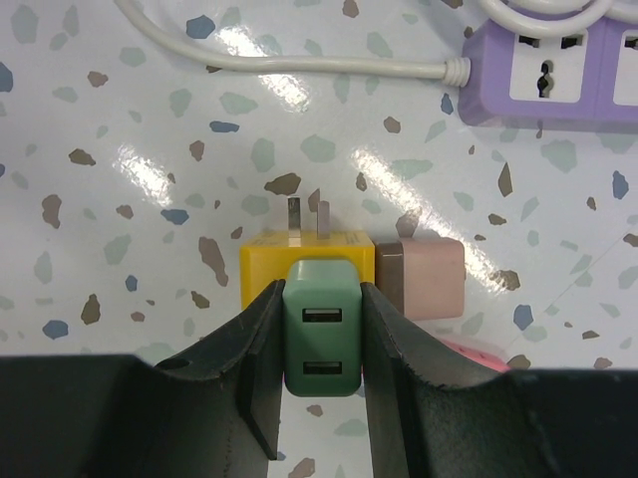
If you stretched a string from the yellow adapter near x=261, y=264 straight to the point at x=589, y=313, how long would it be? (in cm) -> About 19.6 cm
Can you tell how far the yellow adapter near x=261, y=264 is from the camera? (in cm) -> About 16.8 cm
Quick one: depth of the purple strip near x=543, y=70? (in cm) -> About 18.7 cm
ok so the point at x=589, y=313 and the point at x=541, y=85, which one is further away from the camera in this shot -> The point at x=589, y=313
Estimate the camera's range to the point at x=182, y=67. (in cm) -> About 21.2 cm
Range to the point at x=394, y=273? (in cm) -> About 19.4 cm
